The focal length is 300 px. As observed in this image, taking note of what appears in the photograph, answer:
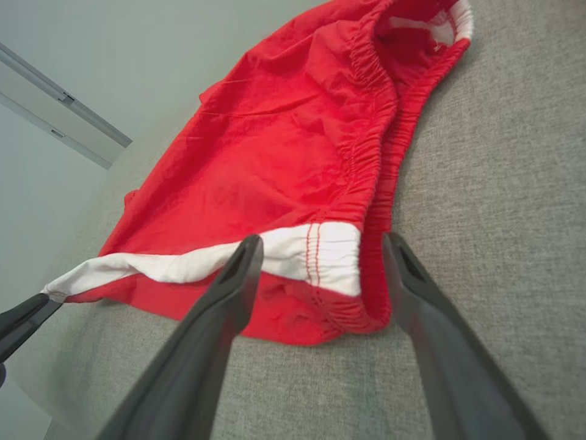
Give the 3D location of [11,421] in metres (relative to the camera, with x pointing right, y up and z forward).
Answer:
(-0.718, -0.516, 0.763)

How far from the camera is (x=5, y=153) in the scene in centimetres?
81.7

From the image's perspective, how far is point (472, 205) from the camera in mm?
120

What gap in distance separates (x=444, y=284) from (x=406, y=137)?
0.076 m

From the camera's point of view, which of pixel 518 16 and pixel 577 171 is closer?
pixel 577 171

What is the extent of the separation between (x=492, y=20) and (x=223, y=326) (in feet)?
0.686

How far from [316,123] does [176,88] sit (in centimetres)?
76.0

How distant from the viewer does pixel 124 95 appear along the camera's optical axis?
2.849 feet

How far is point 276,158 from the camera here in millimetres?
198

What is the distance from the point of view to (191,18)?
2.100 feet

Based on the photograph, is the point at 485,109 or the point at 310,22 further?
the point at 310,22

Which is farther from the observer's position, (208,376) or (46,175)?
(46,175)

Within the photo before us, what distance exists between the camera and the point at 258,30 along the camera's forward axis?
0.633 m

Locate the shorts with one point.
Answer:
(342,268)

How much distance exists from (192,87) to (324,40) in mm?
717

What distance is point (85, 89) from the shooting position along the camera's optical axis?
0.883 meters

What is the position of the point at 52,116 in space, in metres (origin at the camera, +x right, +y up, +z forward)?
(-0.709, 0.305, 0.902)

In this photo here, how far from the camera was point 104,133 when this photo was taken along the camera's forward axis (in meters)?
0.994
